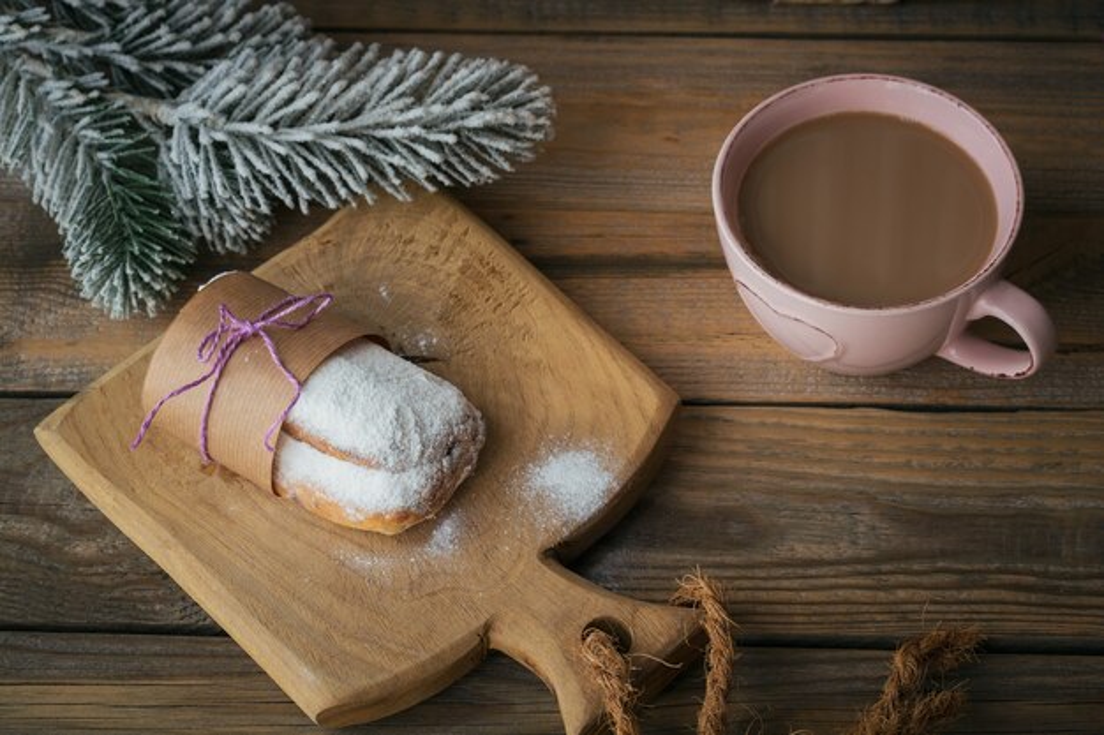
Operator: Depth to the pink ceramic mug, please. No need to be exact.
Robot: 62 centimetres.
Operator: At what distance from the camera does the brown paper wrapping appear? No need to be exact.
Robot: 63 centimetres.
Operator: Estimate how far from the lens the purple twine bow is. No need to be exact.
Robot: 63 centimetres.
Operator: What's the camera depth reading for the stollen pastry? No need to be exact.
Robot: 62 centimetres.
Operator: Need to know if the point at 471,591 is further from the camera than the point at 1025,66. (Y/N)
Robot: N.
